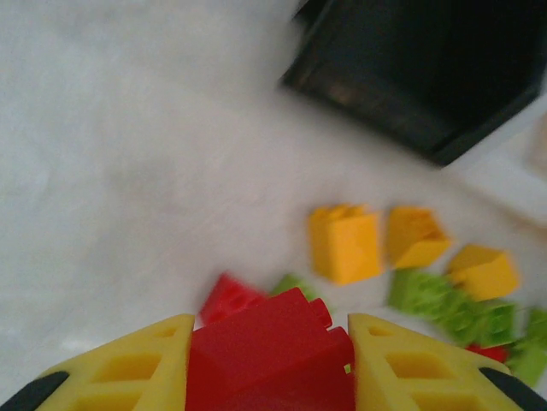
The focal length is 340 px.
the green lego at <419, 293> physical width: 4 cm.
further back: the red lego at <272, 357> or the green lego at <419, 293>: The green lego.
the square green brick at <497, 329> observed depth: 25 cm.
